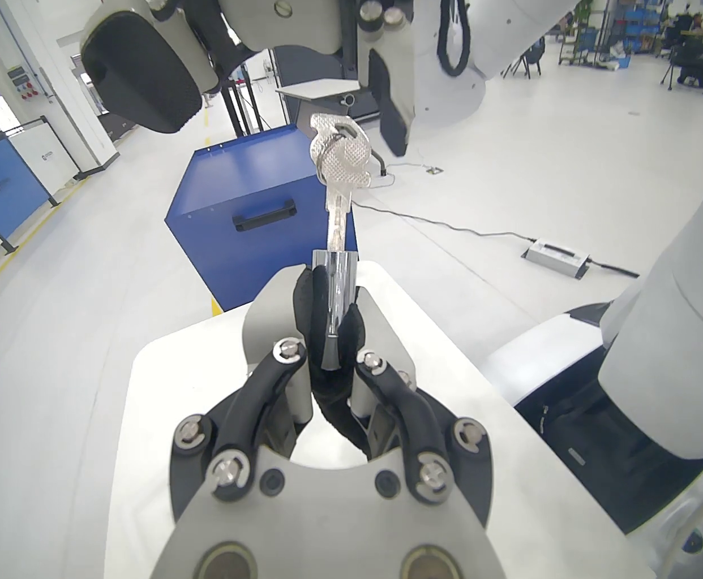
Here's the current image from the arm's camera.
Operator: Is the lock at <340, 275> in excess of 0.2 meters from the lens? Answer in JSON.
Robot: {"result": false}
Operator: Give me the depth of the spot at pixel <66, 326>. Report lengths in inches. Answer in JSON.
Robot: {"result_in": 61.6}
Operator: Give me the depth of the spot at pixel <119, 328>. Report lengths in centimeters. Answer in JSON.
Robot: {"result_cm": 149.2}
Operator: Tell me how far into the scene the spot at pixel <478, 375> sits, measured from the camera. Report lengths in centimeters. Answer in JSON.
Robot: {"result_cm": 43.7}
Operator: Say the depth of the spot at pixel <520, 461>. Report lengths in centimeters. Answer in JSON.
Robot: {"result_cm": 34.3}
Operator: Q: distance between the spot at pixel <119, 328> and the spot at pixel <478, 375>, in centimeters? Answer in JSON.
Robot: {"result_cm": 192.0}
